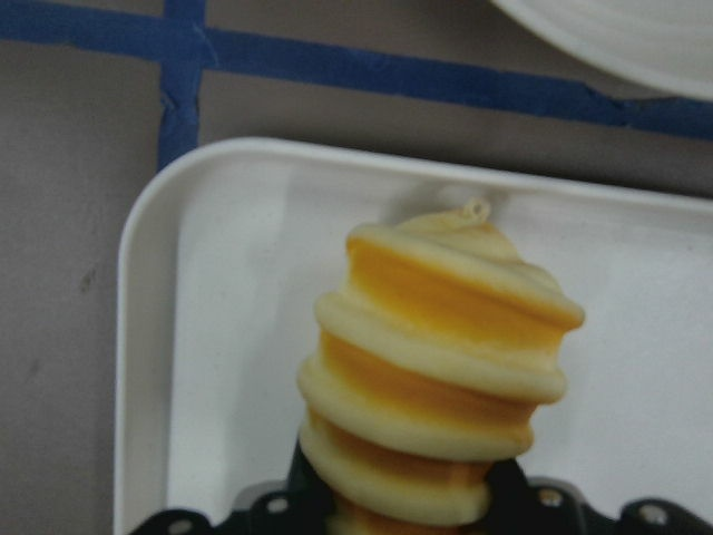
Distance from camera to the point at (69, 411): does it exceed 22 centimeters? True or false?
false
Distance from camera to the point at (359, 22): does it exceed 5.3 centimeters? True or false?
true
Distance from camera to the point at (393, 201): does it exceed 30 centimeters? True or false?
false
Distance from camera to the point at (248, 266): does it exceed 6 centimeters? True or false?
true
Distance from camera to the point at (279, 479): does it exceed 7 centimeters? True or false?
true
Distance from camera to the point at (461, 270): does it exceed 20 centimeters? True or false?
false
